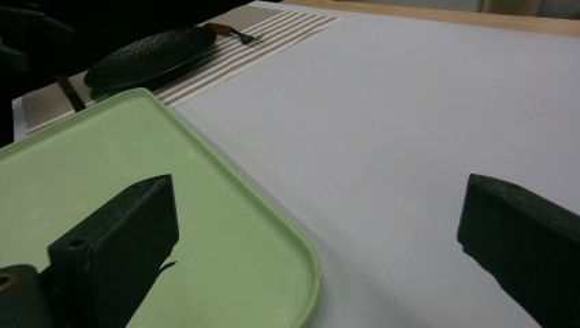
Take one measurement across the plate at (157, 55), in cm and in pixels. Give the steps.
Real span ≈ 19.8 cm
Edge pixels: (87, 85), (213, 32)
Apparent span = √((213 - 87)² + (85 - 32)²) = 137 px
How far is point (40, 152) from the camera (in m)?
0.330
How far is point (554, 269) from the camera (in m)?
0.065
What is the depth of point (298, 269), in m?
0.164
